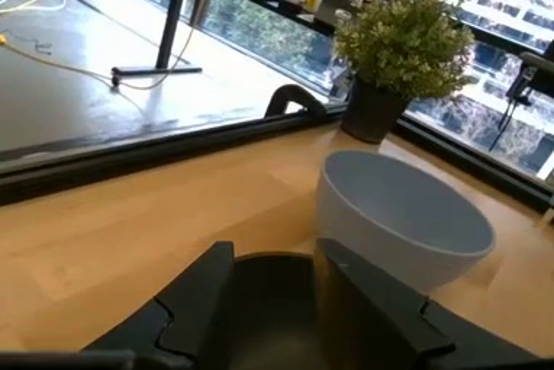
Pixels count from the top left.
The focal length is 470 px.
### Please say whether the light blue bowl seen at (392, 212) lies to the right of the robot's hand.
yes

### How far forward is the light blue bowl seen at (392, 212), measured from the fingertips along where the gripper points?
334 mm along the approach axis.

